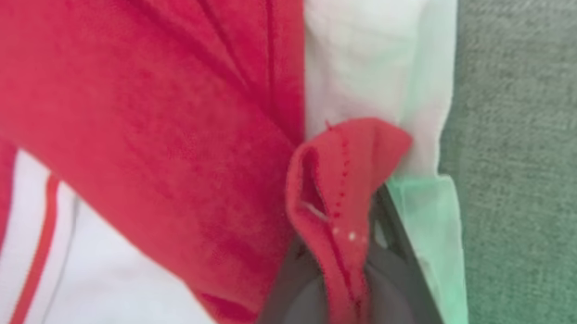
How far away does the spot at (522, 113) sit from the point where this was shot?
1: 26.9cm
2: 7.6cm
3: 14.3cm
2
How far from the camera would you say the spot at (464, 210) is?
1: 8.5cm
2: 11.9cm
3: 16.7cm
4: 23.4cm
1
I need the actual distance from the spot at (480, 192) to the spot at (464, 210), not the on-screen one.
0.5cm
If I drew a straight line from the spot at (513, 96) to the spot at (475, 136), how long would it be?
1.0cm
